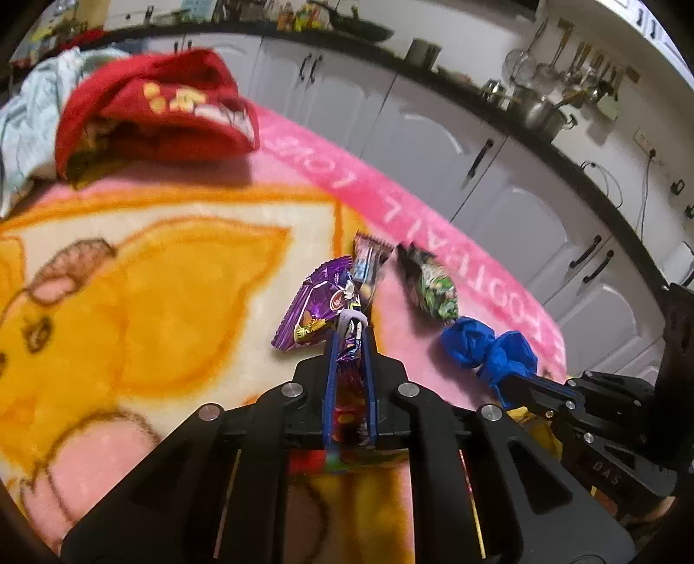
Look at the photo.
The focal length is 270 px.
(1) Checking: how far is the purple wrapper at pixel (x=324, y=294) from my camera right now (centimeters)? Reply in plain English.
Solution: The purple wrapper at pixel (x=324, y=294) is at a depth of 14 cm.
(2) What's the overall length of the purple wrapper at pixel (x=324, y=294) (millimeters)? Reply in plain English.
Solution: The object referred to as the purple wrapper at pixel (x=324, y=294) is roughly 63 mm long.
